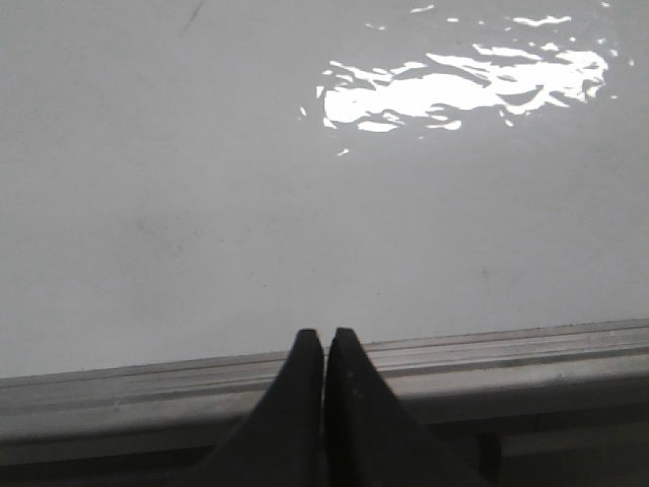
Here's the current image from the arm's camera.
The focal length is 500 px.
### How far away from the viewer does the point at (114, 347) sit? Tell me briefly.
6.8 in from the camera.

### Report the depth value at the point at (567, 48). Answer in a sentence.
It's about 8.0 in away.

### Give me the range from the camera to the point at (253, 336). Answer in a sentence.
Its depth is about 6.8 in.

### Is the separation between the point at (250, 401) and the camera under 3 in?
No

### Estimate how far from the lens the point at (217, 128) is. Tell me briefly.
7.4 in or so.

